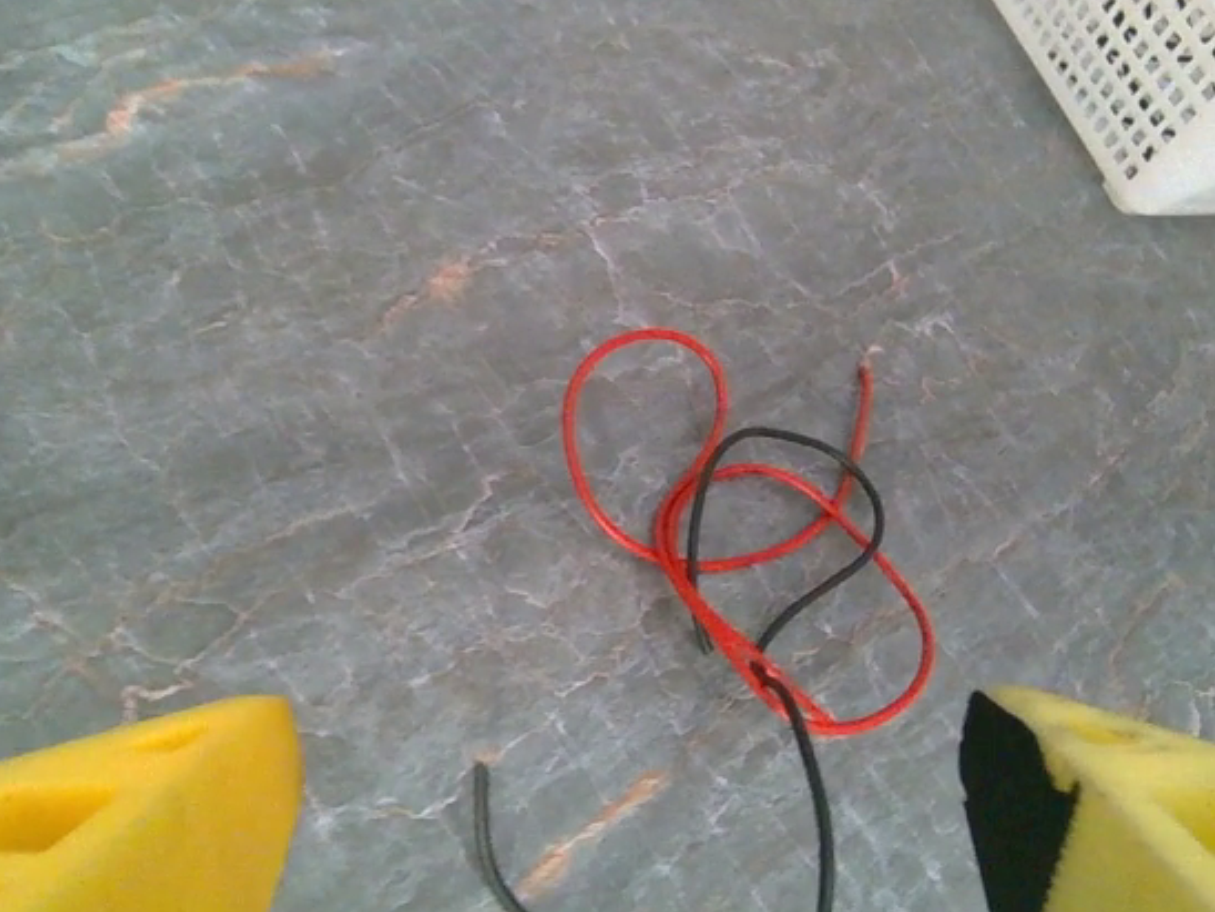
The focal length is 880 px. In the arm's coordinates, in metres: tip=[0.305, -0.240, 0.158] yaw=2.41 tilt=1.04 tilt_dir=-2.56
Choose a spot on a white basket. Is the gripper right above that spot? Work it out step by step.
White basket: pixel (1193, 89)
Spot straight below the gripper: (394, 842)
Error right in the image ≈ 0.311 m
Error up in the image ≈ 0.315 m
Image right, in the arm's axes = (cos(yaw), sin(yaw)) = (cos(2.41), sin(2.41)) = (-0.744, 0.668)
Image up, in the arm's axes = (-sin(yaw), cos(yaw)) = (-0.668, -0.744)
Move = error right × image right + error up × image up = 0.311 × (-0.744, 0.668) + 0.315 × (-0.668, -0.744) = (-0.442, -0.027) m
New position = tip + move = (0.305, -0.240) + (-0.442, -0.027) = (-0.137, -0.267) m
Length of the move = √((-0.442)² + (-0.027)²) = 0.443 m
Lined up (within 0.02 m)? 0.443 ≥ 0.02, so no
